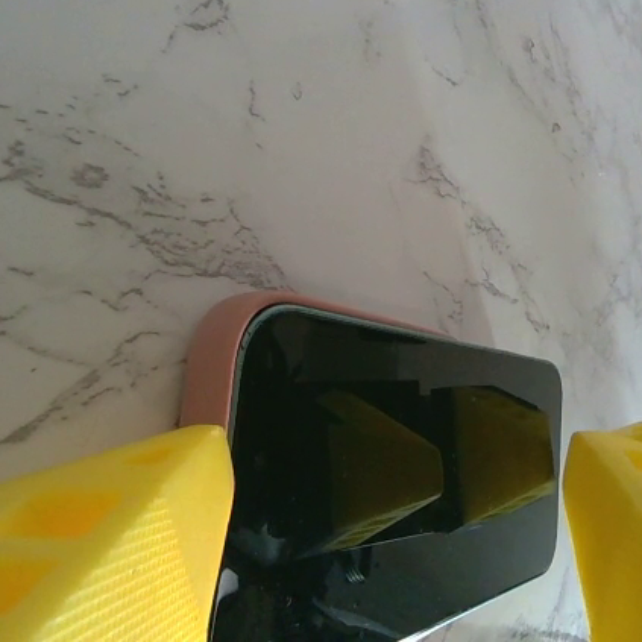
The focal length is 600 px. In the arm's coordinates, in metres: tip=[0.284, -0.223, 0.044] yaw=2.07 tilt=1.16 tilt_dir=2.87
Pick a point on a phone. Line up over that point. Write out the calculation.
Phone: pixel (410, 430)
Going straight down, the gripper lands at: (285, 451)
Offset right in the picture ≈ 0.042 m
Offset up in the picture ≈ 0.002 m
Picture right, in the arm's axes = (cos(yaw), sin(yaw)) = (cos(2.07), sin(2.07)) = (-0.479, 0.878)
Picture up, in the arm's axes = (-sin(yaw), cos(yaw)) = (-0.878, -0.479)
Move = offset right × picture right + offset up × picture up = 0.042 × (-0.479, 0.878) + 0.002 × (-0.878, -0.479) = (-0.022, 0.036) m
Goal = tip + move = (0.284, -0.223) + (-0.022, 0.036) = (0.262, -0.187) m
Distance to move = √((-0.022)² + 0.036²) = 0.042 m
Lined up before the move (within 0.02 m)? 0.042 ≥ 0.02, so no
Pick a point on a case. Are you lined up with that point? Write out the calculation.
Case: pixel (210, 360)
Going straight down, the gripper lands at: (285, 451)
Offset right in the picture ≈ -0.014 m
Offset up in the picture ≈ 0.016 m
Picture right, in the arm's axes = (cos(yaw), sin(yaw)) = (cos(2.07), sin(2.07)) = (-0.479, 0.878)
Picture up, in the arm's axes = (-sin(yaw), cos(yaw)) = (-0.878, -0.479)
Move = offset right × picture right + offset up × picture up = -0.014 × (-0.479, 0.878) + 0.016 × (-0.878, -0.479) = (-0.007, -0.020) m
Goal = tip + move = (0.284, -0.223) + (-0.007, -0.020) = (0.277, -0.243) m
Distance to move = √((-0.007)² + (-0.020)²) = 0.021 m
Lined up (within 0.02 m)? 0.021 ≥ 0.02, so no
